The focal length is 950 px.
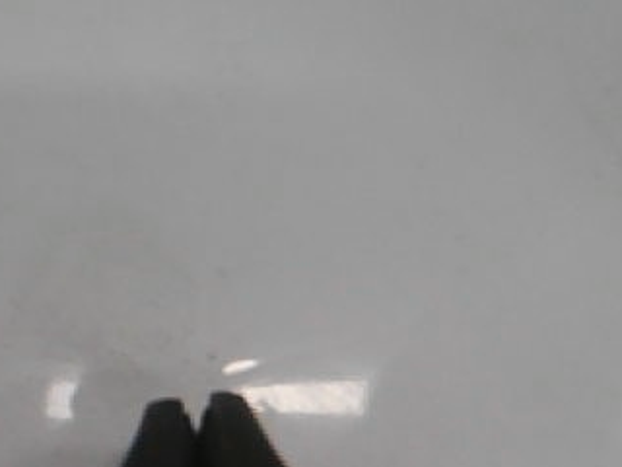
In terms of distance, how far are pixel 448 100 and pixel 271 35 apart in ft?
0.096

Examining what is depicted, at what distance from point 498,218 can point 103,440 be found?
0.226 feet

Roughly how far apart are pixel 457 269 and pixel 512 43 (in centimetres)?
3.7

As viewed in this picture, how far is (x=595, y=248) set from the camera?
15.4 cm

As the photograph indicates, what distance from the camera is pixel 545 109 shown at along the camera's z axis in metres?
0.154

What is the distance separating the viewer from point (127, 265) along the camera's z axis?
0.462ft

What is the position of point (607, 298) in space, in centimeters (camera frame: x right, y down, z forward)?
(4.5, 1.0, 15.4)

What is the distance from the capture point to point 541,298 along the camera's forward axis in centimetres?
15.2

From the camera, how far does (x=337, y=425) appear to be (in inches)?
5.68

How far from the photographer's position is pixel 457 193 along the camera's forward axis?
151 millimetres

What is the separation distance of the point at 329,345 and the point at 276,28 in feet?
0.162

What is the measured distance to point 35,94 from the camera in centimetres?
14.1

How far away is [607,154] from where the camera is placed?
0.510 feet

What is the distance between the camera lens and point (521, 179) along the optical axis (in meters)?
0.153

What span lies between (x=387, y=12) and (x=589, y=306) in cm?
5.5

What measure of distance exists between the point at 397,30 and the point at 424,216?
0.097ft

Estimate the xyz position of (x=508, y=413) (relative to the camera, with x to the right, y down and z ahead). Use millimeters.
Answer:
(29, 27, 149)

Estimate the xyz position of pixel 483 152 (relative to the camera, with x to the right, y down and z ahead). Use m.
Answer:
(0.026, -0.013, 0.152)
